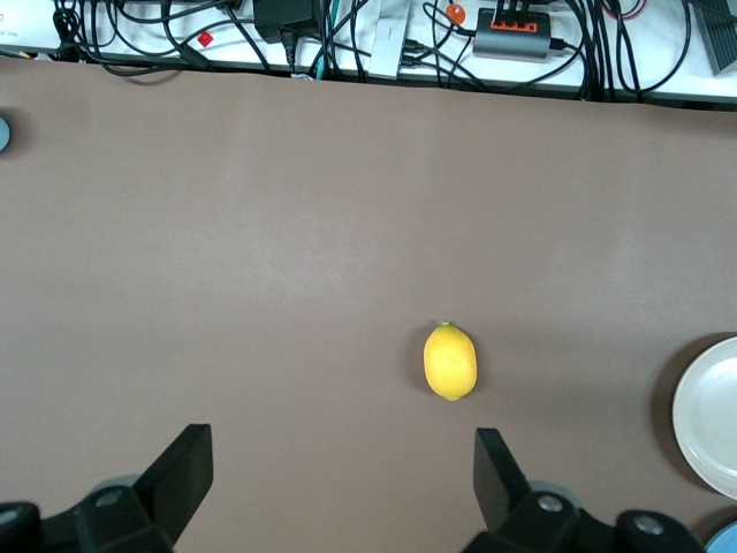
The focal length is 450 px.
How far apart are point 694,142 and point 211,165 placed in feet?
2.063

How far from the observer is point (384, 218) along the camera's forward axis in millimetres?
587

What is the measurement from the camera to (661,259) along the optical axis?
1.816 feet

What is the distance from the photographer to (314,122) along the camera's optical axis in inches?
23.64

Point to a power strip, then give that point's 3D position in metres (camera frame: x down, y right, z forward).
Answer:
(525, 22), at (-0.328, 0.194, 0.560)

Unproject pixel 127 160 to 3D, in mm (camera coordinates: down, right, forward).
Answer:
(-170, -344, 623)

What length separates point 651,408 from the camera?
54.9cm

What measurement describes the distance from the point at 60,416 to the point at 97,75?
0.485 m

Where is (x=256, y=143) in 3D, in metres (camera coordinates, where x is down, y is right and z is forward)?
(-0.188, -0.158, 0.607)

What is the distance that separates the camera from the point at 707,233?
550mm

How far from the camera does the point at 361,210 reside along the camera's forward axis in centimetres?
59.0

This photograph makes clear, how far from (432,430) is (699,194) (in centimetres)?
44.8

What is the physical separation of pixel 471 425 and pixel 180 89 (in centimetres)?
60.3

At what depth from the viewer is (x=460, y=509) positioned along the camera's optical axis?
1.854 ft

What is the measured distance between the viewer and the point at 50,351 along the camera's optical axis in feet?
2.043

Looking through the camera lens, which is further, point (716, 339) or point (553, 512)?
point (716, 339)

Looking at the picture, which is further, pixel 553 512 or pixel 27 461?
pixel 27 461

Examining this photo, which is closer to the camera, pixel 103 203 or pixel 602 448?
pixel 602 448
